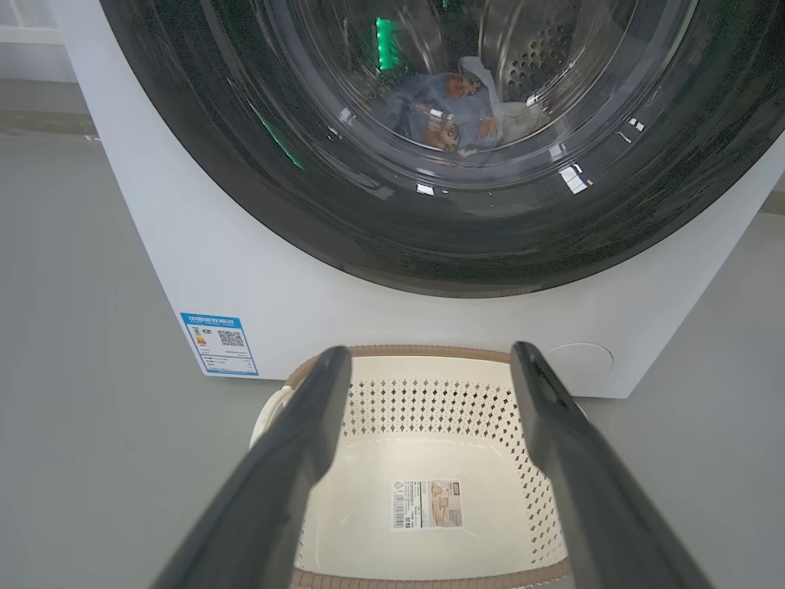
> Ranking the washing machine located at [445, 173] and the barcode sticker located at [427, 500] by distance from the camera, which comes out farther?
It's the barcode sticker.
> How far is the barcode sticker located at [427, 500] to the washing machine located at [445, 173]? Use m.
~0.350m
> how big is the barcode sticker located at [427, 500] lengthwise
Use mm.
Around 77mm, longest side.
